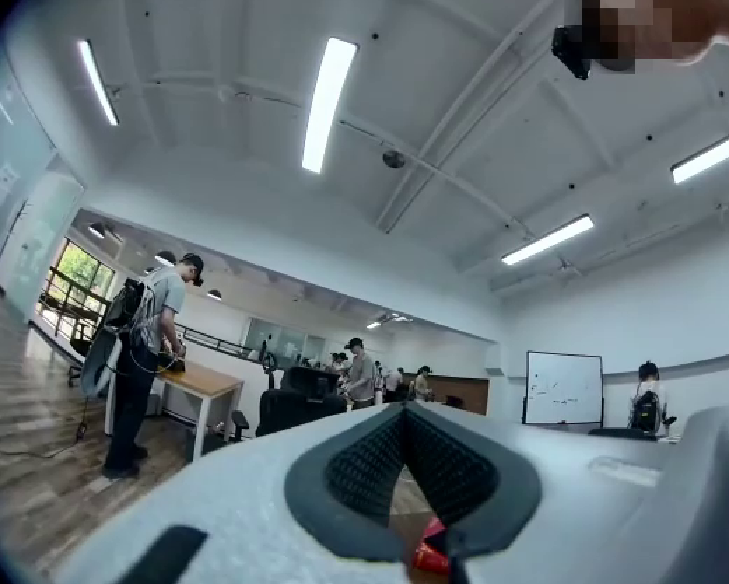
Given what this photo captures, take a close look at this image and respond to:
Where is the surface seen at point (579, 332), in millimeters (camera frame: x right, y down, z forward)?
(3214, 588, 2174)

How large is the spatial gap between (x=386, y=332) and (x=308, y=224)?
363.7 centimetres

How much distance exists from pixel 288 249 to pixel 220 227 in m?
1.058

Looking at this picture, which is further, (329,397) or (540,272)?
(540,272)

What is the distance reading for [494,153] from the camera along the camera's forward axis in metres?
1.800

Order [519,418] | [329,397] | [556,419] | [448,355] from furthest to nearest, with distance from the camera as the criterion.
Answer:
[448,355] → [519,418] → [556,419] → [329,397]

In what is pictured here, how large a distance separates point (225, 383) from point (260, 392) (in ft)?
1.777

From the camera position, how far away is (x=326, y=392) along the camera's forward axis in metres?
1.114

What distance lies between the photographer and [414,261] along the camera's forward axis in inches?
135.75

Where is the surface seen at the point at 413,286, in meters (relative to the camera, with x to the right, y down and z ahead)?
(0.777, -0.094, 3.299)

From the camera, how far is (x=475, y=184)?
7.326 feet

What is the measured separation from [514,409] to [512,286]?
2263mm

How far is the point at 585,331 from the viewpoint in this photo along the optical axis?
209.6 cm

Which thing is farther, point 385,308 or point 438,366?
point 438,366

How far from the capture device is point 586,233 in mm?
1904

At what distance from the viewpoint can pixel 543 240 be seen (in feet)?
6.007

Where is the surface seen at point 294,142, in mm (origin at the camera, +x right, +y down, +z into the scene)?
(-982, -1990, 2504)

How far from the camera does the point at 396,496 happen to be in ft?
4.698

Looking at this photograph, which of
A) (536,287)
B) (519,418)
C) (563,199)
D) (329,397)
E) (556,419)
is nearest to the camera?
(329,397)

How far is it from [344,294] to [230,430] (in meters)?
2.192

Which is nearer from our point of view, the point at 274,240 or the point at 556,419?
the point at 556,419

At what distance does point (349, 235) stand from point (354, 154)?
46.12 inches

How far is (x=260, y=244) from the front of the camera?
281.9 cm
